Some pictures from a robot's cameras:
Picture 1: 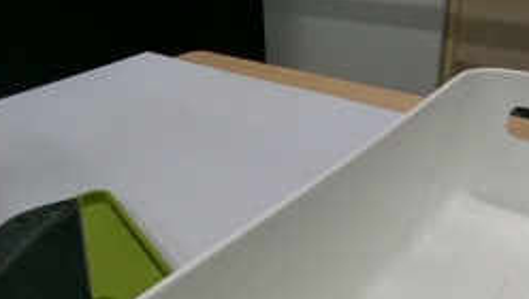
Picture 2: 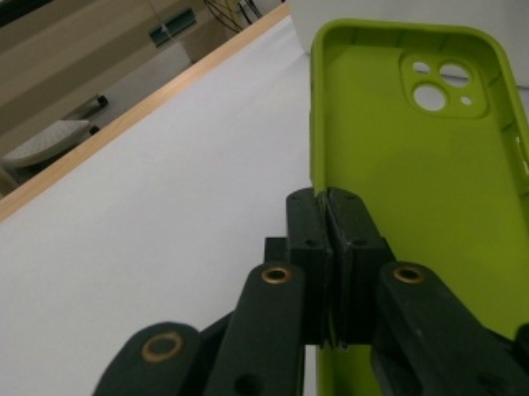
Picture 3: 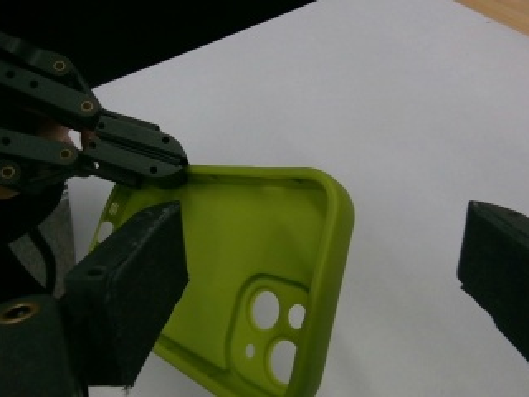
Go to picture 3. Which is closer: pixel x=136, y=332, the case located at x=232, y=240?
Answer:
Pixel x=136, y=332 is nearer the lens.
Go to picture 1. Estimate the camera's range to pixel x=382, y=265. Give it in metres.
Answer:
Pixel x=382, y=265 sits about 0.265 m away.
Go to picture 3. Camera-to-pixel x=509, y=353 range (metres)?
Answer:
Somewhere near 0.196 m.
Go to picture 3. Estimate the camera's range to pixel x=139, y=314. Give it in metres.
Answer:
Looks like 0.078 m.
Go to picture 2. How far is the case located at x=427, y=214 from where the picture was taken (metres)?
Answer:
Close to 0.101 m.
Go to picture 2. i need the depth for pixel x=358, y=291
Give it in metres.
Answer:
Estimated at 0.074 m.
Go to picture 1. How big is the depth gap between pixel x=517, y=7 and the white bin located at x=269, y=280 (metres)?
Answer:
The gap is 1.148 m.
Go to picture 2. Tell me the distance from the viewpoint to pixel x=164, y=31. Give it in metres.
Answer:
It's about 1.448 m away.
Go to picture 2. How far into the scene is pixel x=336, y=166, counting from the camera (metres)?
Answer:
Around 0.111 m.
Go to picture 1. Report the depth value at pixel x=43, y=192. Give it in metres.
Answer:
It's 0.394 m away.
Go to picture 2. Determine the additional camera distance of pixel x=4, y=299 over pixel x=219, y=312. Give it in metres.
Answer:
0.078 m behind.
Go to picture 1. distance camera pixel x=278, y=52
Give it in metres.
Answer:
Its depth is about 1.993 m.
